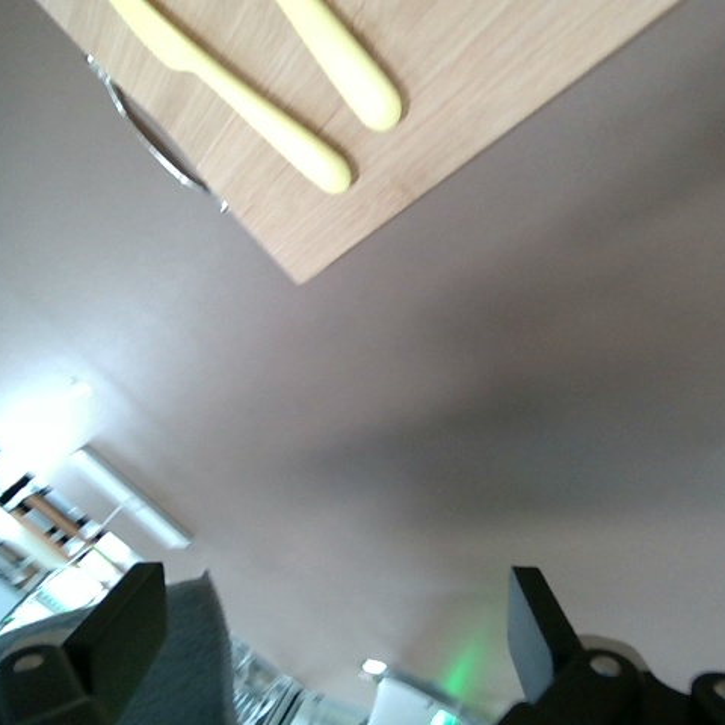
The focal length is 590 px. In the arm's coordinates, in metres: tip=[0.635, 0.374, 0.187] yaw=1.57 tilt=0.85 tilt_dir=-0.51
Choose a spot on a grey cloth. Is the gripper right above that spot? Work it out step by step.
Grey cloth: pixel (188, 686)
Going straight down, the gripper lands at: (547, 234)
Offset right in the picture: about -0.038 m
Offset up in the picture: about -0.047 m
Picture right, in the arm's axes = (cos(yaw), sin(yaw)) = (cos(1.57), sin(1.57)) = (0.001, 1.000)
Picture up, in the arm's axes = (-sin(yaw), cos(yaw)) = (-1.000, 0.001)
Move = offset right * picture right + offset up * picture up = -0.038 * (0.001, 1.000) + (-0.047) * (-1.000, 0.001) = (0.047, -0.038) m
New position = tip + move = (0.635, 0.374) + (0.047, -0.038) = (0.682, 0.336) m
Length of the move = sqrt(0.047^2 + (-0.038)^2) = 0.060 m
Lined up (within 0.02 m)? 0.060 >= 0.02, so no
